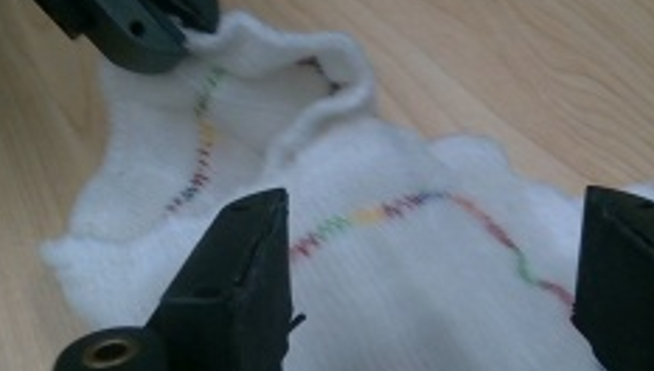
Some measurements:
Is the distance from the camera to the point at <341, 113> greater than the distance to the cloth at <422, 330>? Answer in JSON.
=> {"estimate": true}
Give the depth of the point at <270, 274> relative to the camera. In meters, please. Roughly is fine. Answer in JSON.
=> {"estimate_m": 0.08}
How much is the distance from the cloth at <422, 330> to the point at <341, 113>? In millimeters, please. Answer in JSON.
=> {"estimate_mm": 68}
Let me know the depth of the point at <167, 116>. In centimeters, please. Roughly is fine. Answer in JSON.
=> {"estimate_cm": 17}
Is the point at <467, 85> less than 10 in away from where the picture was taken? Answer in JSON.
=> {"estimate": true}
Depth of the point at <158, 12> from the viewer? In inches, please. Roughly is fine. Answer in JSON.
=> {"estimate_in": 6}
